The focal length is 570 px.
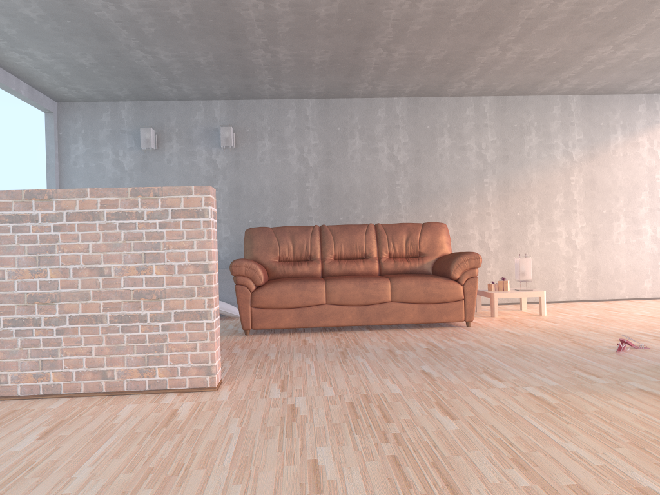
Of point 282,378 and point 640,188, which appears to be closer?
point 282,378

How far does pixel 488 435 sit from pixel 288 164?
4907mm

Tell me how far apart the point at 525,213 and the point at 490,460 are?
533cm

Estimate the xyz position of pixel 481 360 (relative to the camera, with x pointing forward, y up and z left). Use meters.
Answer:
(3.51, -0.69, -0.93)

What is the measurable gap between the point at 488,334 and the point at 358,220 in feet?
8.34

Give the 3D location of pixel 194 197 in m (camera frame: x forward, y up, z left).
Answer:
(2.94, 0.26, 0.70)

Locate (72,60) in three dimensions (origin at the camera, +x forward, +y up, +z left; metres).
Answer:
(5.10, 1.67, 2.30)

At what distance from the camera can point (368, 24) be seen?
14.8ft

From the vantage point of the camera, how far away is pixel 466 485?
1684 mm

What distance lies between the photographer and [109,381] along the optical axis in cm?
291

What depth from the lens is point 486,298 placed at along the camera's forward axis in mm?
6739

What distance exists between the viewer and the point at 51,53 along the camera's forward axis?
4.93m

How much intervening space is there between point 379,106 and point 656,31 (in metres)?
2.87

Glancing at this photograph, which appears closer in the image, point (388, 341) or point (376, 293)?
point (388, 341)

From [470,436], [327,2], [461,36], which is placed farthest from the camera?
[461,36]

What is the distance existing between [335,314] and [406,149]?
2.63 meters

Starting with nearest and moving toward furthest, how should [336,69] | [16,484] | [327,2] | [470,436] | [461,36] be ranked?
1. [16,484]
2. [470,436]
3. [327,2]
4. [461,36]
5. [336,69]

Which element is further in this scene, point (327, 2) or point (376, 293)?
point (376, 293)

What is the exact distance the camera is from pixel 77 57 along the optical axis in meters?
5.02

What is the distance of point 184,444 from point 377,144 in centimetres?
507

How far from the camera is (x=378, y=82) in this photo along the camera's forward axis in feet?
19.9

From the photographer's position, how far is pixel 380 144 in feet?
21.9

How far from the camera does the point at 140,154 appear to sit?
6.52 meters
